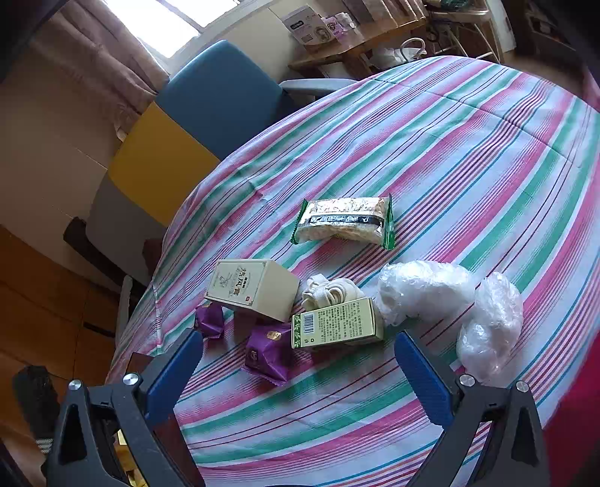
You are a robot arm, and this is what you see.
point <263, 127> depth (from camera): 76.1 cm.
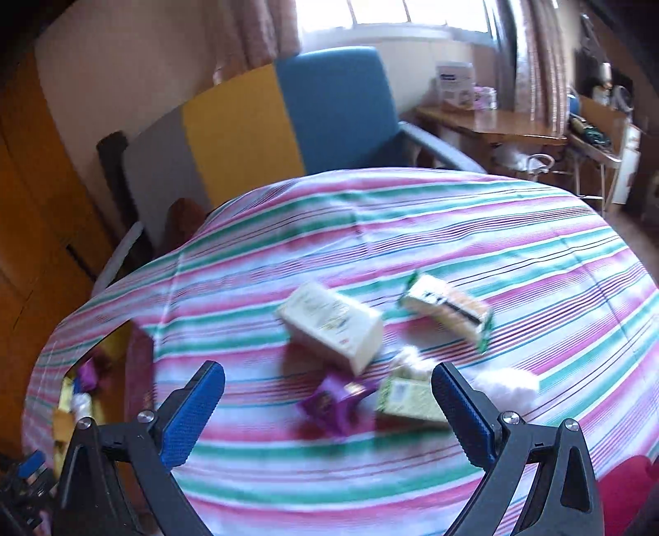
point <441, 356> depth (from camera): 22.9 cm.
